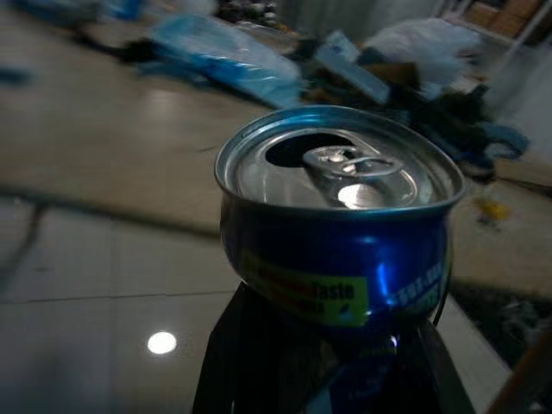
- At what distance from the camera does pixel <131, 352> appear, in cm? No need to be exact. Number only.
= 87
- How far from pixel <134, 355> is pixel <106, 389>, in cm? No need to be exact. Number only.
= 9
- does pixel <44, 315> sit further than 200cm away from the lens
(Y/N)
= N
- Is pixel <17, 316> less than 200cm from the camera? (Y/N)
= Y
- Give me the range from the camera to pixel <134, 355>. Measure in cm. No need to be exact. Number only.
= 86
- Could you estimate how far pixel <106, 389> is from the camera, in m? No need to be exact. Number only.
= 0.82
